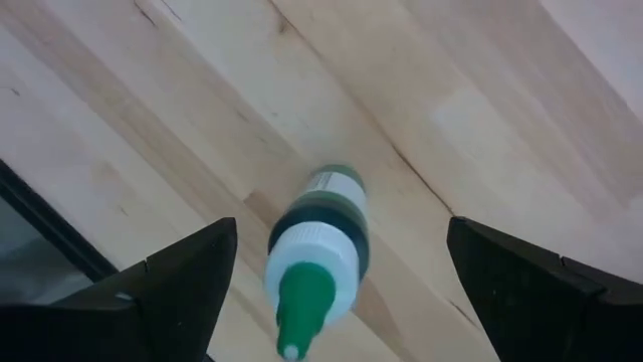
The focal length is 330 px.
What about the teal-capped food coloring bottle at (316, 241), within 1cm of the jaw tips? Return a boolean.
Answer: false
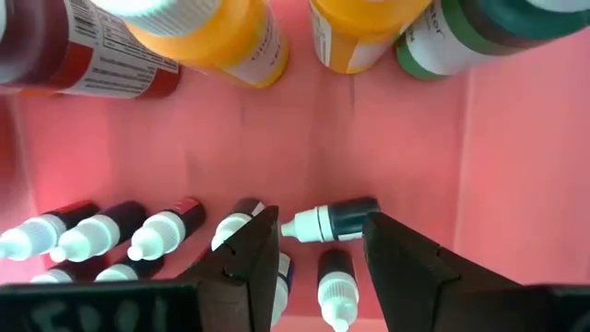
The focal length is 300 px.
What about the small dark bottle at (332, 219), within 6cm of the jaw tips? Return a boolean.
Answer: true
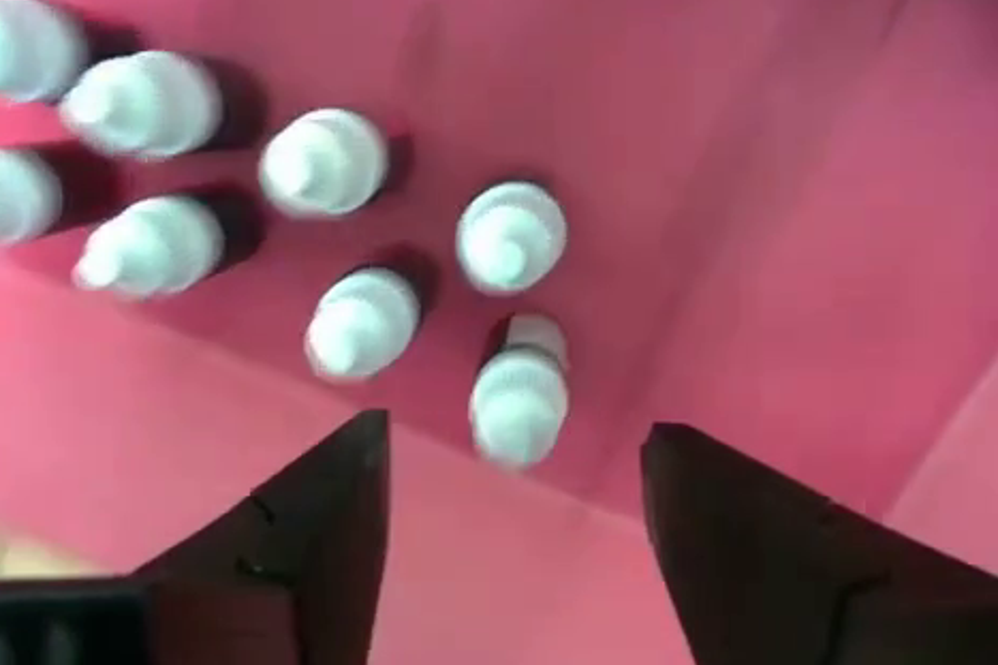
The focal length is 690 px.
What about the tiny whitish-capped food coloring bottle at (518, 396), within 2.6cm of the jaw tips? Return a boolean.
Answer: true
